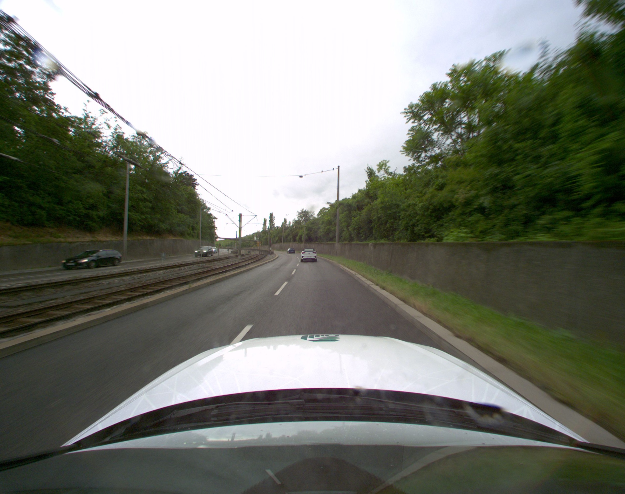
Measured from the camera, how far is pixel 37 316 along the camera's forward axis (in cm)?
596

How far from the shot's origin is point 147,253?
105 feet

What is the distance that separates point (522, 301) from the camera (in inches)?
154

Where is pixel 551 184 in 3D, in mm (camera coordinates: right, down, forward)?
(4895, -1265, 4881)

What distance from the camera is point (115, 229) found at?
1148 inches

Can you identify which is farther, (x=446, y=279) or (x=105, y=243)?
(x=105, y=243)

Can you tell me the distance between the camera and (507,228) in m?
5.86

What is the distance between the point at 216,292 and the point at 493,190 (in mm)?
9469

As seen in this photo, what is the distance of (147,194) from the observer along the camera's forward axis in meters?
33.9

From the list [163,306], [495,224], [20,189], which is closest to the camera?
[163,306]

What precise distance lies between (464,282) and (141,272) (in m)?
15.9

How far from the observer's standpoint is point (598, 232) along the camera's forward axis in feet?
10.5

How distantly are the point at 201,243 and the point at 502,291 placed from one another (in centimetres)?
6499

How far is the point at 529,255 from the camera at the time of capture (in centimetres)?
386

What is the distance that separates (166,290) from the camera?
881 centimetres

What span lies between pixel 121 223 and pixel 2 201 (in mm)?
13015

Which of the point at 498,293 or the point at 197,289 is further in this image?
the point at 197,289

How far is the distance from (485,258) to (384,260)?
22.9 ft

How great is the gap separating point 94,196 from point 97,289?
21.5 metres

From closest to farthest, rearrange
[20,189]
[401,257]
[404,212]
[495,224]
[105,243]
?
[495,224] → [401,257] → [404,212] → [20,189] → [105,243]

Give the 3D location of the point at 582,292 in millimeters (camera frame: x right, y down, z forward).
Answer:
(3466, 605, 3046)

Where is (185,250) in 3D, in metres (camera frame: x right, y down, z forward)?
(-26.19, 0.85, 46.66)
